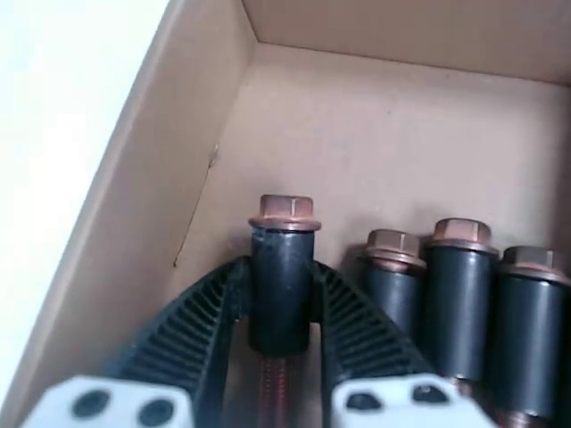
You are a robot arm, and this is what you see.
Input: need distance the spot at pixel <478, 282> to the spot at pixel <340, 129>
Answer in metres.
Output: 0.073 meters
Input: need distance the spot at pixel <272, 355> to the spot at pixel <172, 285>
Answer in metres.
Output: 0.048 meters
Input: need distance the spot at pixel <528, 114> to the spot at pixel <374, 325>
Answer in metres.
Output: 0.100 meters
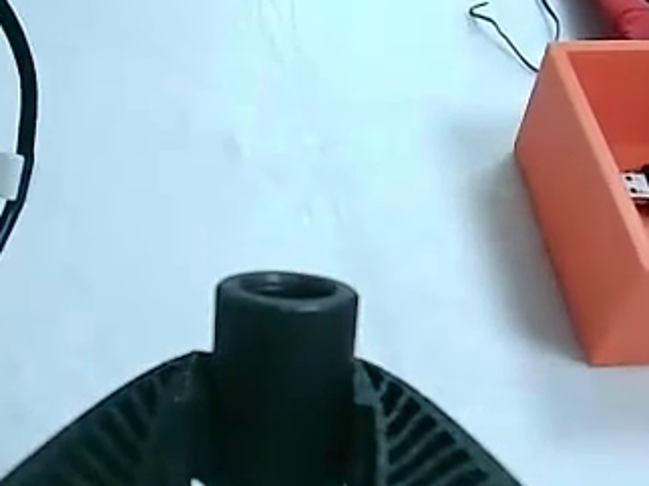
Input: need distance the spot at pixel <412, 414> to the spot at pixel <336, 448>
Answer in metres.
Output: 0.015 meters
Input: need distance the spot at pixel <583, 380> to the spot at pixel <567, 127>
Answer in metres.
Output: 0.081 meters
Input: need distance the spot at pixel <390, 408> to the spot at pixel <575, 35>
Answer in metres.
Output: 0.307 meters
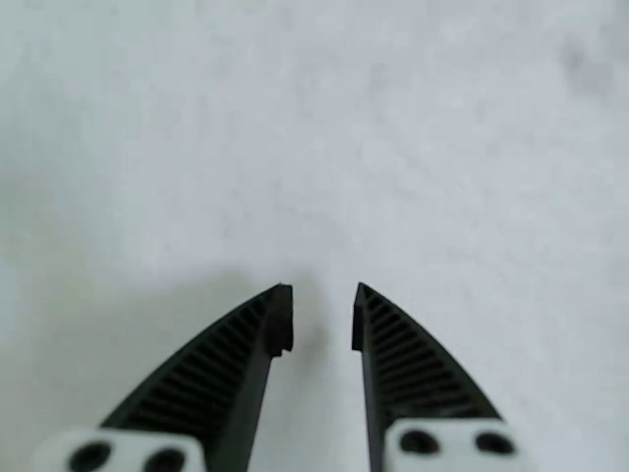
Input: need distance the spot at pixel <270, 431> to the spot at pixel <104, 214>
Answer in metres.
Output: 0.090 meters
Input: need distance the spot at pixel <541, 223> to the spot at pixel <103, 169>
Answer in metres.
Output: 0.146 meters
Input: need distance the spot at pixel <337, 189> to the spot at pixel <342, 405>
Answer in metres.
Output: 0.069 meters
